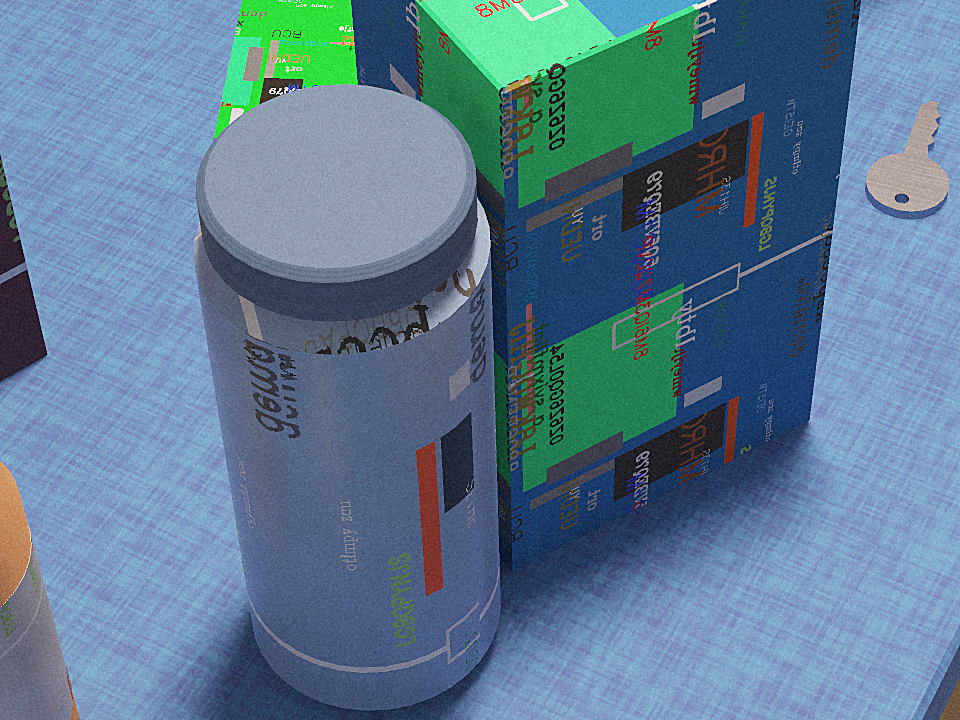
which of point (550,503) and point (70,172) does the camera see from farther away Answer: point (70,172)
which of the jar seen at (355,389) and the key seen at (910,173) does the camera see from farther away Answer: the key
which of point (780,77) and point (199,371) does the camera see from farther away Answer: point (199,371)
which of point (562,170) and point (547,532) does the camera see from farther away Answer: point (547,532)
Tell me how far into the scene point (19,635) sits, measured from the camera. In mm, please. Answer: 526 millimetres
Distance between point (562,170) and the key seen at (910,173) please
In mm, please. Answer: 209 millimetres
